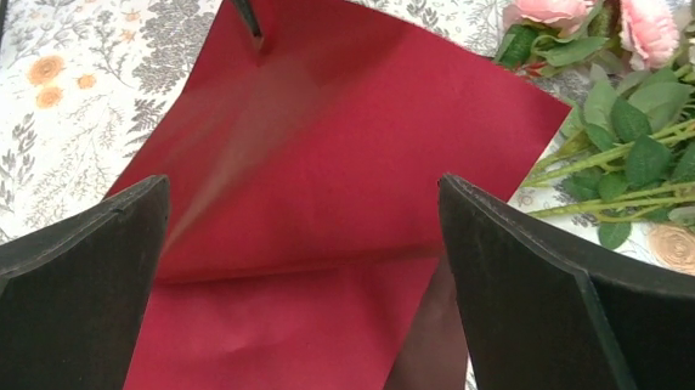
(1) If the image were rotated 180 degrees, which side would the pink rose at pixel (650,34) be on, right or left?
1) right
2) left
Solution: 2
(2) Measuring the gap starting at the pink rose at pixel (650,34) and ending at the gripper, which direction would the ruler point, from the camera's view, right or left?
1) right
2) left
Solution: 2
